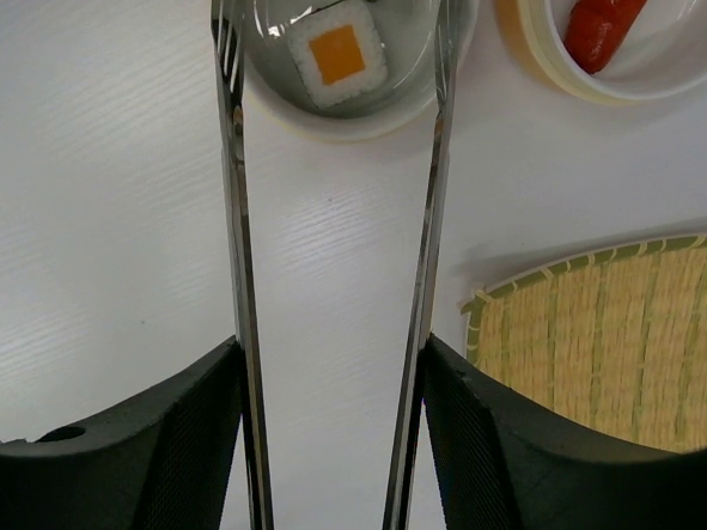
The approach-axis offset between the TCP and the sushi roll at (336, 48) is 13.6 cm.
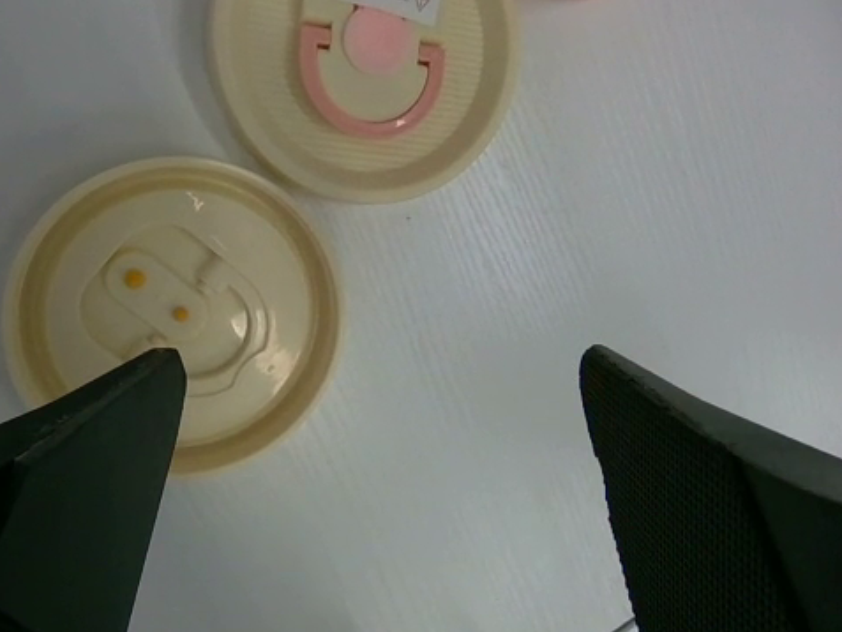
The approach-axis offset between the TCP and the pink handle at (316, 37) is 13.6 cm.
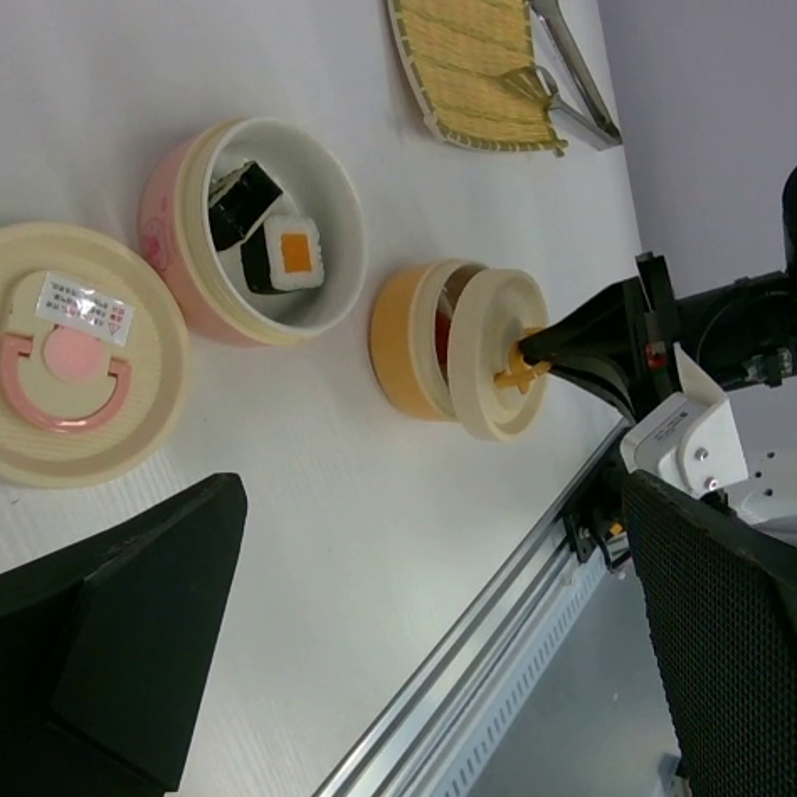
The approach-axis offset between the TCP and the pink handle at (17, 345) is 10.8 cm.
